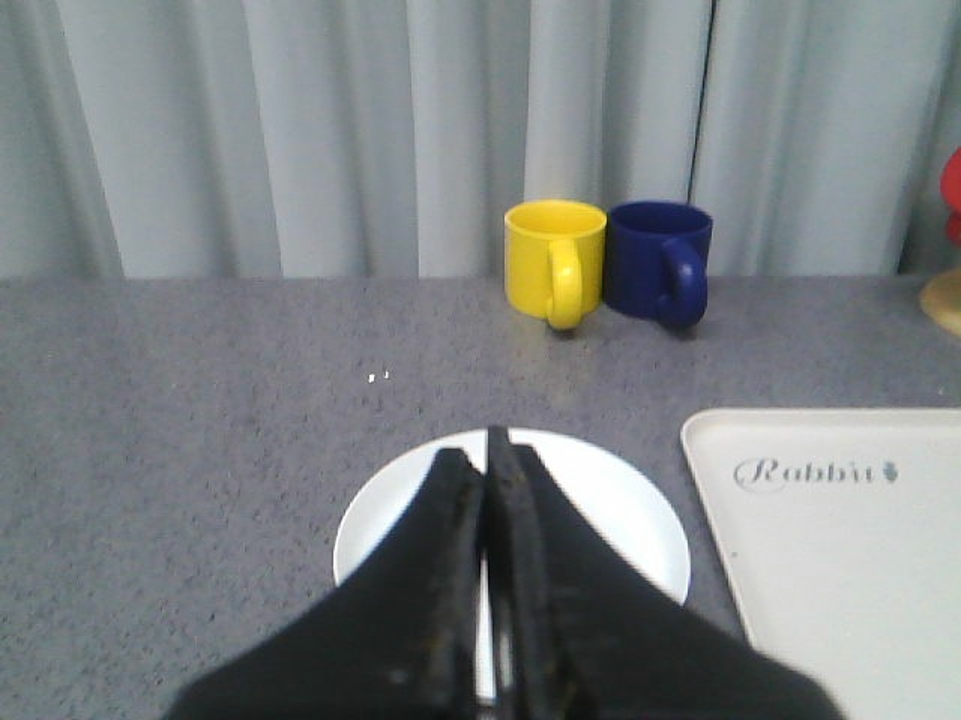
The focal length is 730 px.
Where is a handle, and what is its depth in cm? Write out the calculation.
Pixel: (565, 300)
Edges: (564, 239), (564, 329)
Size in pixels = 329 - 239 = 90 px
True size: about 7.4 cm
Depth = focal length * true size / size in pixels = 730 * 7.4 / 90 = 60.0 cm
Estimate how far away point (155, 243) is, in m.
0.723
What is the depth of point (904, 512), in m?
0.423
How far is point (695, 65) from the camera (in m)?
0.621
